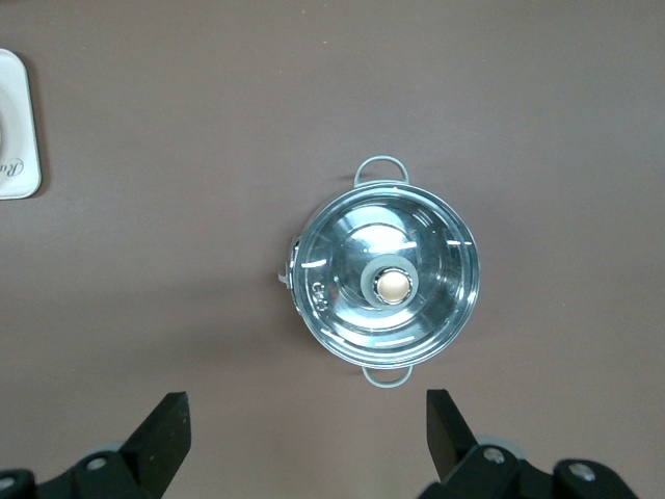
Operator: How far is the pot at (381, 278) from the end effector fingertips (cm)?
Robot: 32.1
